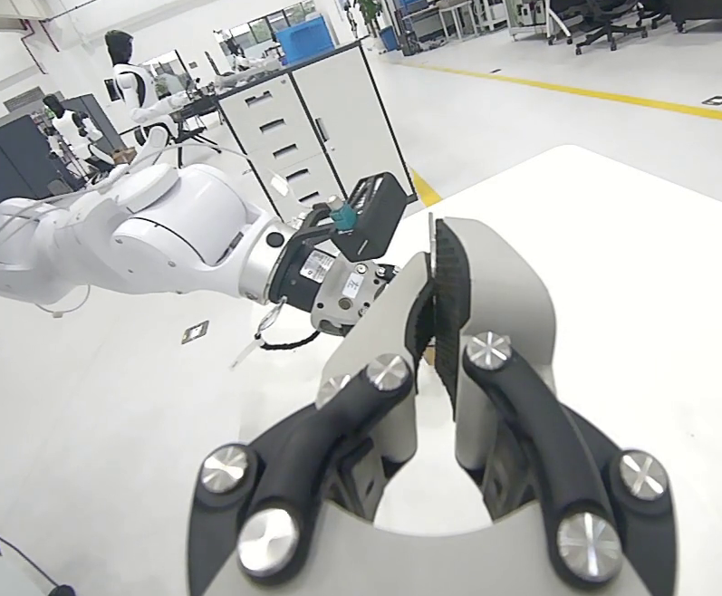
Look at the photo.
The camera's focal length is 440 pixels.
The camera's distance to the spot at (38, 42) comes out to 6.17 metres.
In this image, the depth of the spot at (227, 398) is roughly 1.79 metres.
The spot at (315, 129) is at a depth of 2.22 metres.
In the real scene, the spot at (377, 118) and the spot at (688, 532) are separated by 2.29 metres, point to point.
